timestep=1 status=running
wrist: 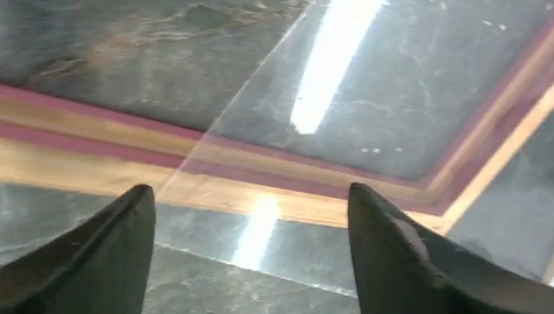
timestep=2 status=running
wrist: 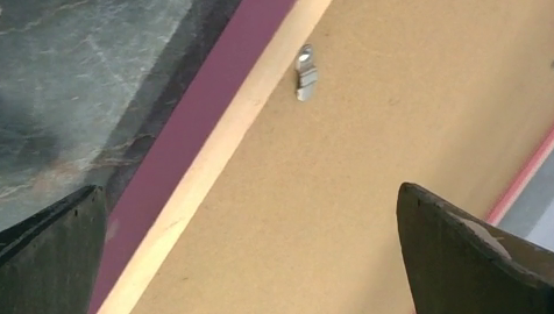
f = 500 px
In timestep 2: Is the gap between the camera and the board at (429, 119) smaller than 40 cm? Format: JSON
{"estimate": true}
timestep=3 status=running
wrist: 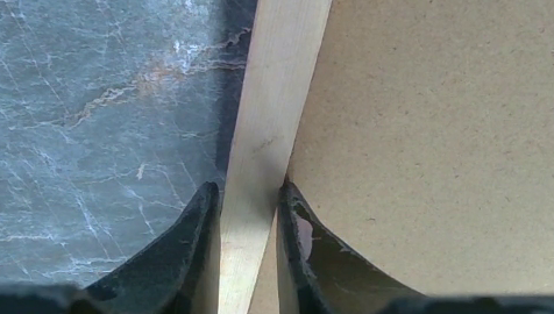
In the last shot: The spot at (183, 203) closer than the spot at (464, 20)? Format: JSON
{"estimate": false}
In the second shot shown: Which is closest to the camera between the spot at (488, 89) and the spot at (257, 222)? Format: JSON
{"estimate": "spot at (257, 222)"}
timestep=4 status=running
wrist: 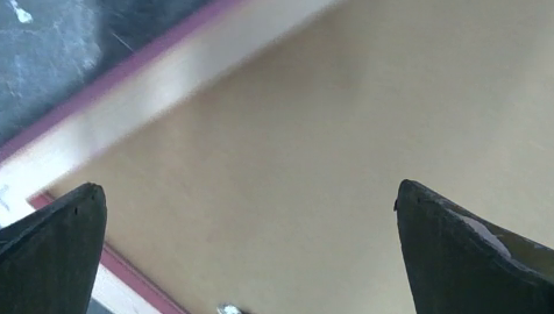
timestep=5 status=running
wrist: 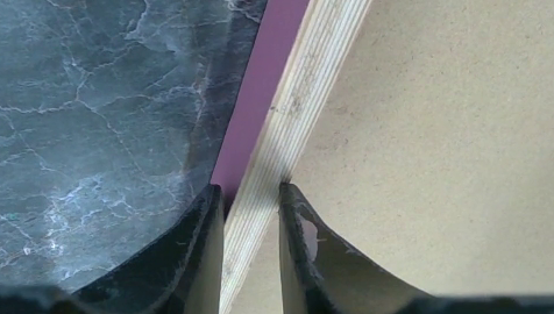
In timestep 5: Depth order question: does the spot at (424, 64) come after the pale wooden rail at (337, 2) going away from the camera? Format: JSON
{"estimate": true}
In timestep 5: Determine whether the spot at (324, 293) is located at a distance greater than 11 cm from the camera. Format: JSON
{"estimate": false}
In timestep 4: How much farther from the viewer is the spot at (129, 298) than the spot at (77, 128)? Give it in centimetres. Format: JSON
{"estimate_cm": 5.1}
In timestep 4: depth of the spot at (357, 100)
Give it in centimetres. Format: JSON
{"estimate_cm": 18.2}
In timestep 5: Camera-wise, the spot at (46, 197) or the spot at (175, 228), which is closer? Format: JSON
{"estimate": "spot at (175, 228)"}
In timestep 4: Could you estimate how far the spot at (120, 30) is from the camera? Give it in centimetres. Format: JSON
{"estimate_cm": 15.9}
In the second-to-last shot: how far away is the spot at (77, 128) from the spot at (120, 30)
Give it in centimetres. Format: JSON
{"estimate_cm": 3.4}
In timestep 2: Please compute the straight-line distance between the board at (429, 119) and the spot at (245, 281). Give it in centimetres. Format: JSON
{"estimate_cm": 13.8}
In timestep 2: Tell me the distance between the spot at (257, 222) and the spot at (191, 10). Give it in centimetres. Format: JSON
{"estimate_cm": 10.5}
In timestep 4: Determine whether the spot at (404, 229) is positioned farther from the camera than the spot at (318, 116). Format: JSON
{"estimate": false}
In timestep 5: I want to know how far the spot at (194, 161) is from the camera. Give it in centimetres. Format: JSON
{"estimate_cm": 15.9}
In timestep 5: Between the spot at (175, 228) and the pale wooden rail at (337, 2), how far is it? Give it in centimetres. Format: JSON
{"estimate_cm": 6.2}
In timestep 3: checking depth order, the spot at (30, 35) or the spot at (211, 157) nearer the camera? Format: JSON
{"estimate": "spot at (30, 35)"}
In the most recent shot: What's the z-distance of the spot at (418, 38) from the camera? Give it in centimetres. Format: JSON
{"estimate_cm": 14.3}
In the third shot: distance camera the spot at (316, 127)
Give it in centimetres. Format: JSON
{"estimate_cm": 14.1}
